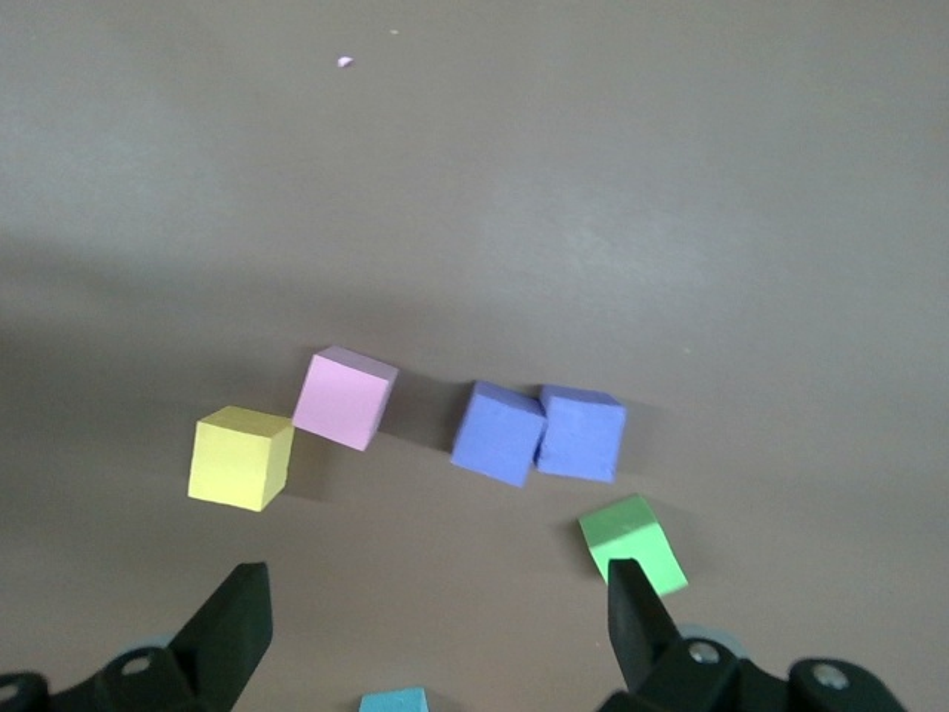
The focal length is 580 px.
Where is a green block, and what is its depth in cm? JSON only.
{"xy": [633, 540], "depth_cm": 45.2}
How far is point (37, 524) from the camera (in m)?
0.523
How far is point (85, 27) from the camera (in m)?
0.462
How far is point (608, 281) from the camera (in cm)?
48.1
